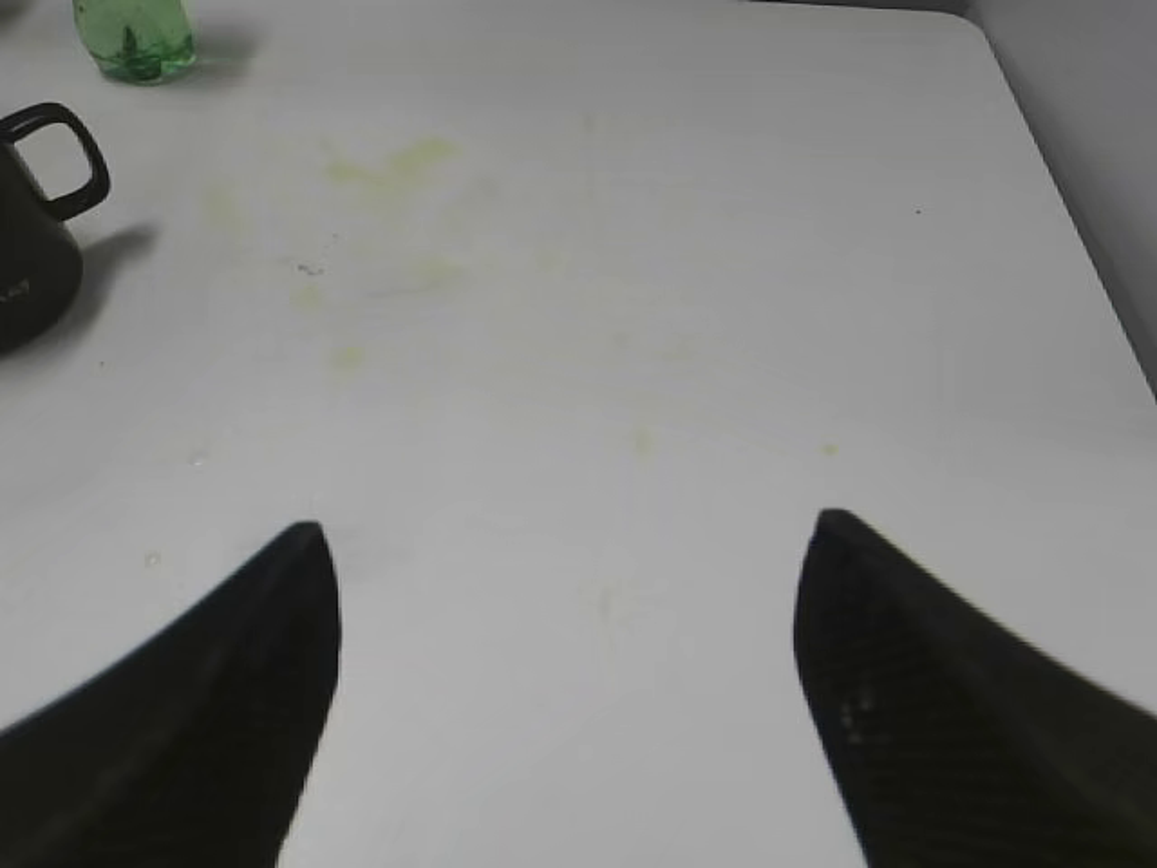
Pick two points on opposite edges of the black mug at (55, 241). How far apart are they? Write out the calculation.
Physical span ~ 9.5 cm
Endpoints: (55, 103), (55, 320)
Apparent span = 320 - 103 = 217 px
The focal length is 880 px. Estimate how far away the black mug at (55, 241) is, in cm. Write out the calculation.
Depth = focal length * physical span / apparent span = 880 * 9.5 / 217 = 38.5 cm
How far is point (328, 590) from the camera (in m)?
0.115
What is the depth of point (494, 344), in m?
0.414
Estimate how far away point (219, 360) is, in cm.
40.1
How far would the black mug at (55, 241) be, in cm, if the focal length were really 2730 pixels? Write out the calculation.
Depth = focal length * physical span / apparent span = 2730 * 9.5 / 217 = 119.5 cm
